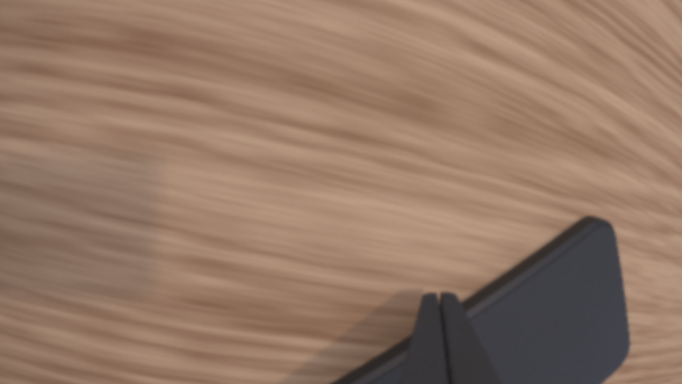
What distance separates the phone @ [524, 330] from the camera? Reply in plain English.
About 109 millimetres.
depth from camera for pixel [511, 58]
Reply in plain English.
Maybe 102 millimetres.
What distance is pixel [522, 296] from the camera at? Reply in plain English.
107 millimetres.
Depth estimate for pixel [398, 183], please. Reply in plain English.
Looks like 101 millimetres.
